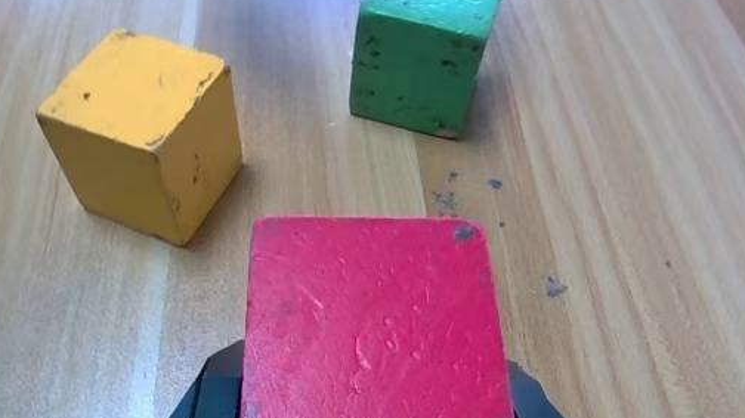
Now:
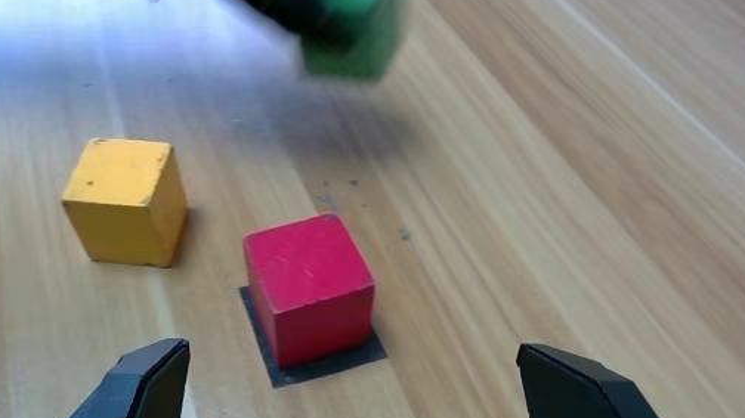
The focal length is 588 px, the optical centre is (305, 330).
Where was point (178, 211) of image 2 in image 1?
[223, 166]
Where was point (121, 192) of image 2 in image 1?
[127, 121]
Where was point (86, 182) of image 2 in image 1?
[81, 93]
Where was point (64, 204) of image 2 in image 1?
[39, 120]
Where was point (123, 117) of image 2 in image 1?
[199, 13]
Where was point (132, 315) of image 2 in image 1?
[108, 308]
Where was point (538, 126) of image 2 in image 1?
out of view
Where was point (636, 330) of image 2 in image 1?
out of view
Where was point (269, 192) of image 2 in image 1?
[365, 169]
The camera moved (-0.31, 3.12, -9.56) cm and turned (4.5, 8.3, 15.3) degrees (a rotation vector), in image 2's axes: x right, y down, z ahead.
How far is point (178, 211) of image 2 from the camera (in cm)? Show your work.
In image 1: (223, 166)
Lens distortion: small
With the camera's turn undone = (223, 166) rotated by (-4.5, -8.3, -15.3) degrees = (101, 249)
Shift in x = 101 - 178 = -77 px
Pixels from centre = 101 - 305 = -204 px
Depth = (focal length · move right - pixels from centre · move ahead) / shift = (588 · (-0.31) - (-204) · (-9.56)) / (-77) = (-182.28 - 1950.24) / (-77) = -2132.52 / (-77) = 27.7 cm
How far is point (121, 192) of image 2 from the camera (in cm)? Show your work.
In image 1: (127, 121)
Lens distortion: small
With the camera's turn undone = (127, 121) rotated by (-4.5, -8.3, -15.3) degrees = (-11, 227)
Shift in x = -11 - 121 = -132 px
Pixels from centre = -11 - 305 = -316 px
Depth = (focal length · move right - pixels from centre · move ahead) / shift = (588 · (-0.31) - (-316) · (-9.56)) / (-132) = (-182.28 - 3020.96) / (-132) = -3203.24 / (-132) = 24.3 cm
